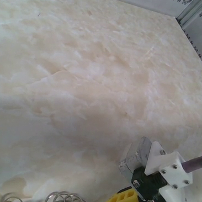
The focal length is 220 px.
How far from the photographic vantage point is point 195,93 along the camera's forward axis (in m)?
0.55

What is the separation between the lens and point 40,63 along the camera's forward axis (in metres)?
0.34

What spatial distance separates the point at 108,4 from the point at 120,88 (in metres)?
0.27

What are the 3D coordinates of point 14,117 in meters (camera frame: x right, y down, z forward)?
(-0.112, 0.021, 0.277)

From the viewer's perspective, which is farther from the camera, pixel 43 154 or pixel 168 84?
pixel 168 84

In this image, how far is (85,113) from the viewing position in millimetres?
338

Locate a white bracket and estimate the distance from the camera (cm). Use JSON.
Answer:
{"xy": [168, 171], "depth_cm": 15.0}

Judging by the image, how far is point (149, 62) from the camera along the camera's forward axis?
510 mm

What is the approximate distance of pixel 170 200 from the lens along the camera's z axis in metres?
0.16

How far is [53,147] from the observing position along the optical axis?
28.2cm

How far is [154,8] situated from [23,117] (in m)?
0.61

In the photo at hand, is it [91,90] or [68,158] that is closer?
[68,158]

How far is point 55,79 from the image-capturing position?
1.131 ft

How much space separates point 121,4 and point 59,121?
0.43m

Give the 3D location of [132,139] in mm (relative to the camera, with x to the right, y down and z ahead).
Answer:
(52, 64, 359)

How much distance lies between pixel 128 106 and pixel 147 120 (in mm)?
45

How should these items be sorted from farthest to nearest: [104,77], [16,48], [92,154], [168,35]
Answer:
1. [168,35]
2. [104,77]
3. [16,48]
4. [92,154]

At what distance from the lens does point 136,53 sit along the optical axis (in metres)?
0.50
